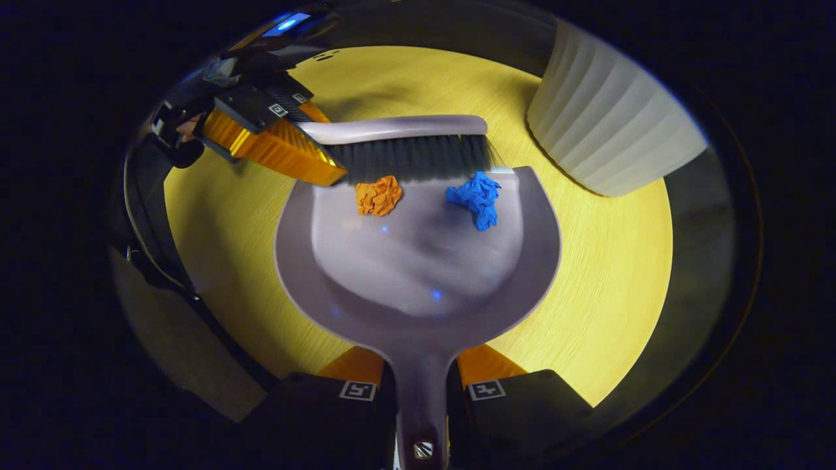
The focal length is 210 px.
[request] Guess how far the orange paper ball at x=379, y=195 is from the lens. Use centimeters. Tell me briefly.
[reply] The estimated depth of the orange paper ball at x=379, y=195 from the camera is 17.2 cm.
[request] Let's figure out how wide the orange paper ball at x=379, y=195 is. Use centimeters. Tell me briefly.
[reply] For the orange paper ball at x=379, y=195, the width is 4.1 cm.
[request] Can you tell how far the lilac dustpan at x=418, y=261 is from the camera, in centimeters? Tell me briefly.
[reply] Looking through the camera, the lilac dustpan at x=418, y=261 is about 16.9 cm away.
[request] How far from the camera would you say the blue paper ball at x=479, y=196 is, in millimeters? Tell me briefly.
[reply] The camera is separated from the blue paper ball at x=479, y=196 by 167 mm.
